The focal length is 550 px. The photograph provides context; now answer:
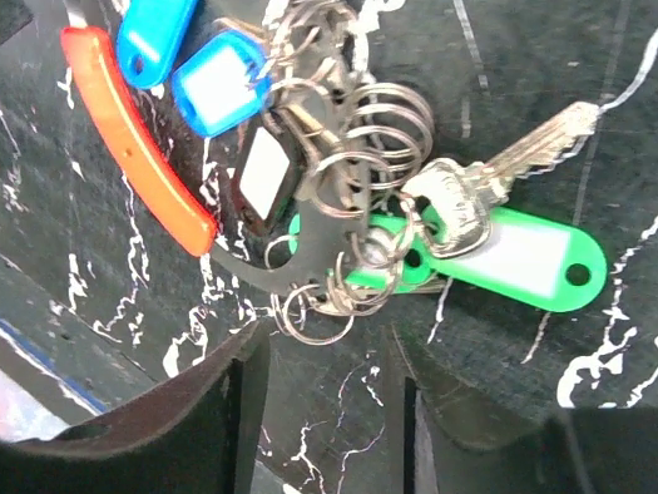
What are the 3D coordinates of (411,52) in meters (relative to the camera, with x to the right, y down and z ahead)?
(0.020, -0.047, 0.133)

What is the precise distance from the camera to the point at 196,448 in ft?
0.254

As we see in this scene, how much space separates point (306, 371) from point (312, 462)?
0.176 ft

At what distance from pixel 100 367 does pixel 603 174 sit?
277 mm

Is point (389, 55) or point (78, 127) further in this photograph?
point (78, 127)

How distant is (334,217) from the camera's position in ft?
0.519

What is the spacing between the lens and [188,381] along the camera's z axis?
3.90 inches

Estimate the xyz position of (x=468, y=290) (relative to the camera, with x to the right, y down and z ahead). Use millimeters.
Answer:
(40, 13, 155)

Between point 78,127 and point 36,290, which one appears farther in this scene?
point 36,290

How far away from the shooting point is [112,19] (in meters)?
0.179

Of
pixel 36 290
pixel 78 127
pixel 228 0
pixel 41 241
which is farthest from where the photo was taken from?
pixel 36 290

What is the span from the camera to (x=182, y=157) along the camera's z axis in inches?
7.53

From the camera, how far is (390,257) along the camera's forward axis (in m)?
0.152

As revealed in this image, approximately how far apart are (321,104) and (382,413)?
114 millimetres

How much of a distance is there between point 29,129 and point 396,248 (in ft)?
0.566

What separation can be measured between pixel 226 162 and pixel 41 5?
0.285ft

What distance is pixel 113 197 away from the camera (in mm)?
224

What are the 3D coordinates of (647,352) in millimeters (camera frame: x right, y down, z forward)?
(82, 27, 134)

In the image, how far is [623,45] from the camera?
10.9 cm

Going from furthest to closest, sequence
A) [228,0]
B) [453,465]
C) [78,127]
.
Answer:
1. [78,127]
2. [228,0]
3. [453,465]

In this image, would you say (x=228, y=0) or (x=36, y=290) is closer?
(x=228, y=0)

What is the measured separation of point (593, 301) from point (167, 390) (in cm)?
10.5

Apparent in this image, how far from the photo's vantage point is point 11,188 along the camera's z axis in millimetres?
263
